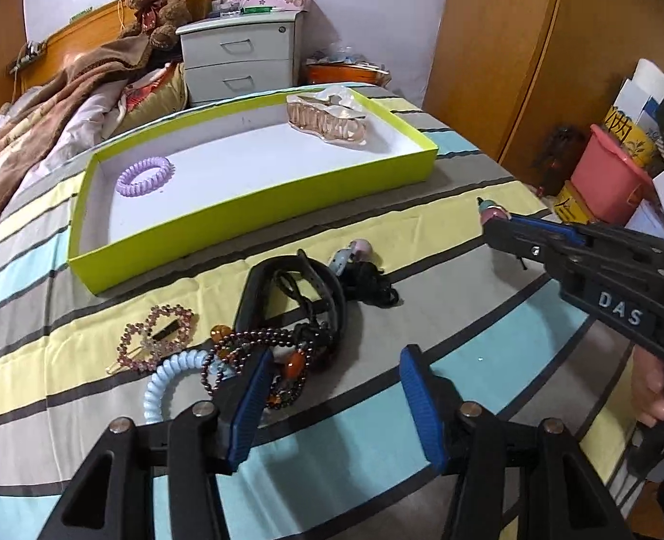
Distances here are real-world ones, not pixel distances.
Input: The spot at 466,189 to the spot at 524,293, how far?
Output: 0.109 meters
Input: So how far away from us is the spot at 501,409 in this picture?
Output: 0.125 meters
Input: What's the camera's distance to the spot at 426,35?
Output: 1.009 meters
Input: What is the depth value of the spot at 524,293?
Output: 0.173 meters
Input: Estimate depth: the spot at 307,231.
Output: 0.190 meters
